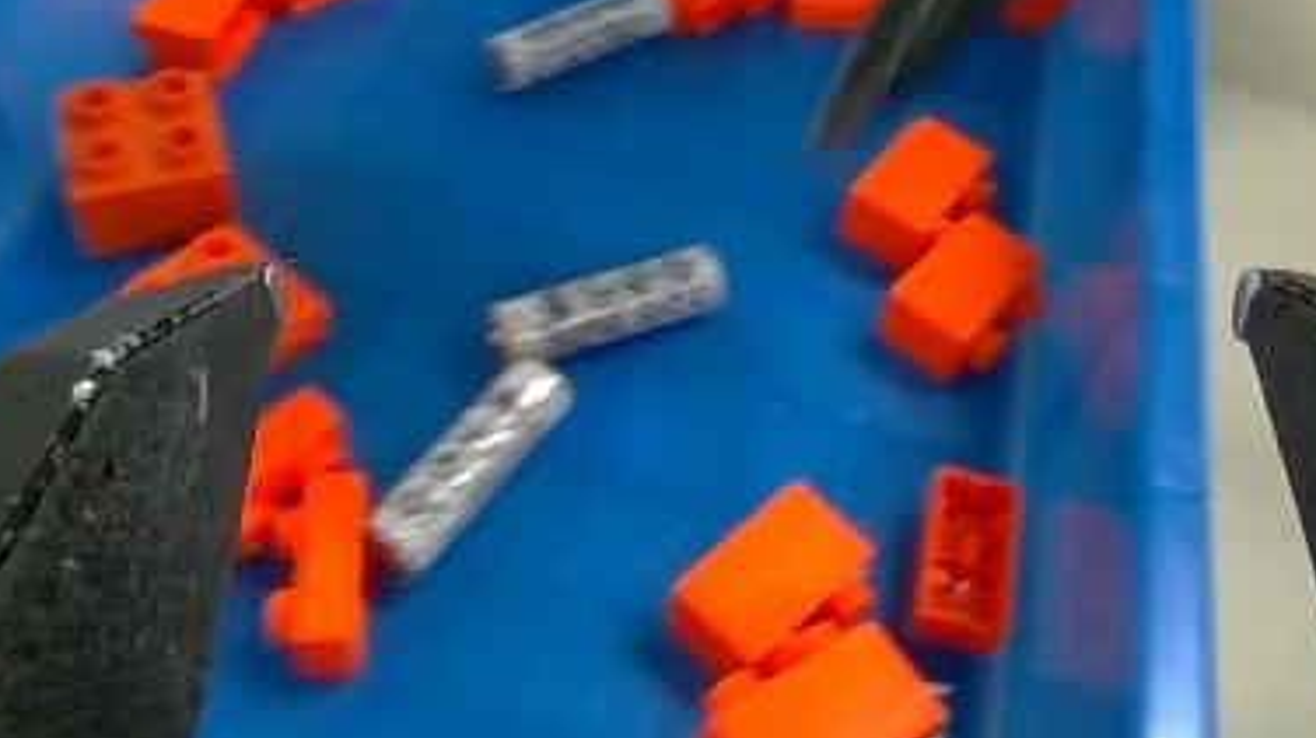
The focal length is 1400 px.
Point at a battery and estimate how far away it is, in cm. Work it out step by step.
Position in the image: (467, 466)
Edge pixels: (385, 557), (551, 367)
Size in the image = sqrt((551 - 385)**2 + (557 - 367)**2) = 252 px
Physical size ~ 4.6 cm
Distance = focal length * physical size / size in the image = 1400 * 4.6 / 252 = 25.6 cm
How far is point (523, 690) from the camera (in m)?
0.23
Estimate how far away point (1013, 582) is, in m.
0.24
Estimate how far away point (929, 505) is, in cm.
24.8
